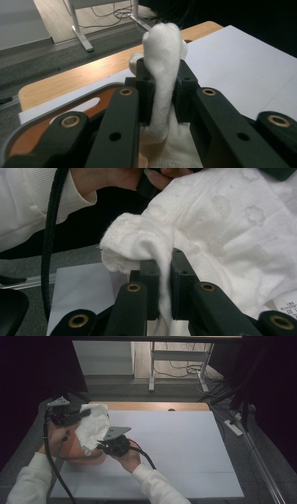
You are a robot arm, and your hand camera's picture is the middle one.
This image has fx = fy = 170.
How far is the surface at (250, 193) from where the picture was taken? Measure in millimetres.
About 156 millimetres

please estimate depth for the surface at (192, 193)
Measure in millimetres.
About 152 millimetres

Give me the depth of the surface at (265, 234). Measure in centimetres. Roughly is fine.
About 15 centimetres

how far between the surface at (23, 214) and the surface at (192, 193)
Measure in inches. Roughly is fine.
About 7 inches

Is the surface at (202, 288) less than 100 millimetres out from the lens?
Yes

